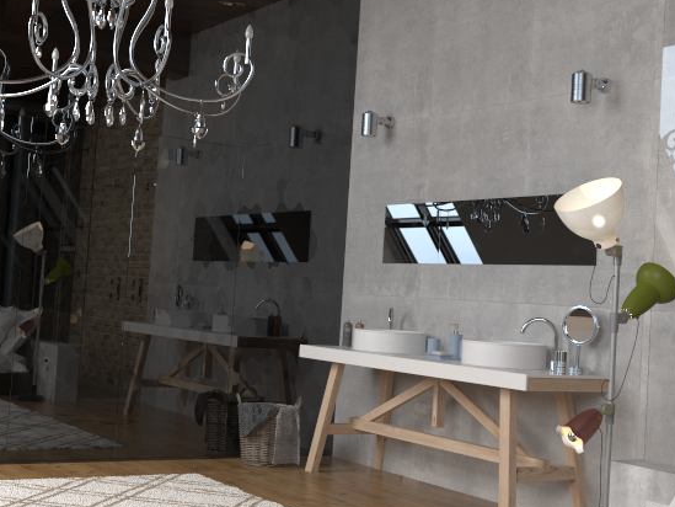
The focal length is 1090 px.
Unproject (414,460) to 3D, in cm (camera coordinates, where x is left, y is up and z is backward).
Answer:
(-47, -126, -669)

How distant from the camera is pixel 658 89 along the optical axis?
5.34 metres

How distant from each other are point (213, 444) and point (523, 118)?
2.81 meters

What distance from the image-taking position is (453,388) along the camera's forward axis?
19.8 ft

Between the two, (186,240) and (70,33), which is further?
(186,240)

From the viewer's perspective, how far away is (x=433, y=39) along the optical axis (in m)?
6.84

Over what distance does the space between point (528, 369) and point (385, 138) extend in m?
2.22

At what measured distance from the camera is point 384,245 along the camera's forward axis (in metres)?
7.10

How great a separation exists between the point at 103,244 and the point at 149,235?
302mm

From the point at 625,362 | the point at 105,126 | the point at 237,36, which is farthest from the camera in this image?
the point at 237,36

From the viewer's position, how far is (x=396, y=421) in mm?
6867

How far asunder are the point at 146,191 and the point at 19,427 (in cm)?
159

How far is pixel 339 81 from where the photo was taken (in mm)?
7467

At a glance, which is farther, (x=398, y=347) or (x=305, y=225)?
(x=305, y=225)

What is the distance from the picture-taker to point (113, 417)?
655cm

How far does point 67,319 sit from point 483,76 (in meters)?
2.84

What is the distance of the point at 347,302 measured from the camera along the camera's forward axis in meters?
7.42

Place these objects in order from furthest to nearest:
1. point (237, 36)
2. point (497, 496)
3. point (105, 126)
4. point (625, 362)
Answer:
point (237, 36)
point (105, 126)
point (497, 496)
point (625, 362)

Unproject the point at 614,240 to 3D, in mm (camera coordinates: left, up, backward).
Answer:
(-1034, 49, -4110)

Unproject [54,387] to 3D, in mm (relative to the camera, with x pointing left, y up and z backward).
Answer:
(1655, -780, -6346)

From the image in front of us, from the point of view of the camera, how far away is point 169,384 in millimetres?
6754

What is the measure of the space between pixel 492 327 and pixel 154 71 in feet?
8.47

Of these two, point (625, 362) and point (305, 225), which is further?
point (305, 225)
